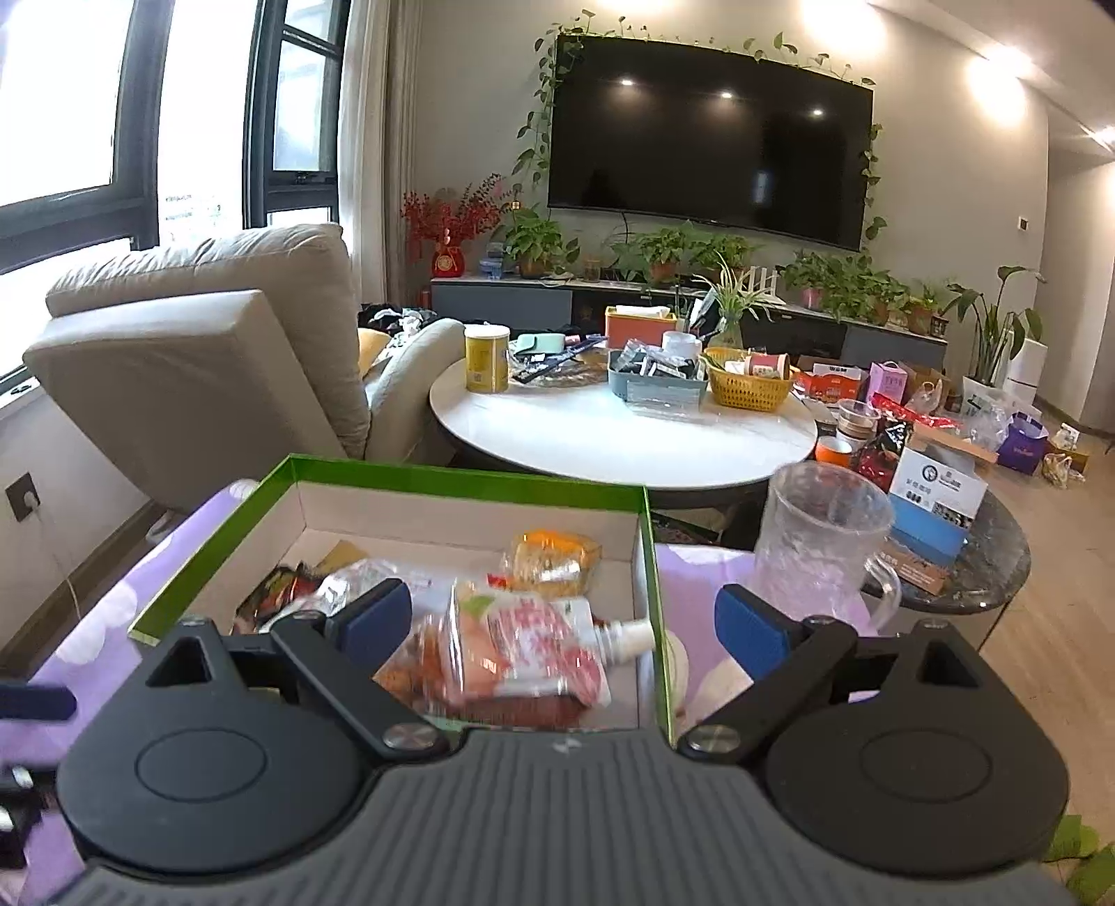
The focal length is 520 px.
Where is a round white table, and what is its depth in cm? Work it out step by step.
Pixel: (614, 432)
Endpoints: (435, 414), (808, 453)
Apparent span = sqrt((808 - 435)^2 + (453 - 414)^2) = 375 px
Actual span: about 63.4 cm
Distance from the camera = focal length * actual span / apparent span = 520 * 63.4 / 375 = 87.9 cm
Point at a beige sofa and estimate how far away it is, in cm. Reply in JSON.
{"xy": [208, 349], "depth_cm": 45.6}
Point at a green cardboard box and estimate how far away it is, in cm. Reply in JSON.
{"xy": [454, 482], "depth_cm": 36.1}
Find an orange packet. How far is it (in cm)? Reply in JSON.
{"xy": [553, 562], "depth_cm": 28.8}
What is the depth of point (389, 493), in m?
0.368
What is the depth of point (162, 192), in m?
1.047
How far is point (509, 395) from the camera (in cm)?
95.0
